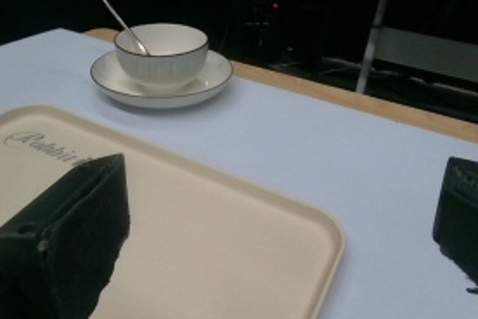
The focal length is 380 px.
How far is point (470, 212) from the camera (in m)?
0.073
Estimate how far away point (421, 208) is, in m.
0.341
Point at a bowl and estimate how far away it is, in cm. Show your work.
Location: (163, 70)
Edges: (116, 58), (205, 58)
Size in pixels = 205 - 116 = 89 px
True size ≈ 10.2 cm
Depth = focal length * true size / size in pixels = 380 * 10.2 / 89 = 43.6 cm
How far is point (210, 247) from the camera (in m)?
0.289
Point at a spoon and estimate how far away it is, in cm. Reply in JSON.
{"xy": [141, 42], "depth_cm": 49.3}
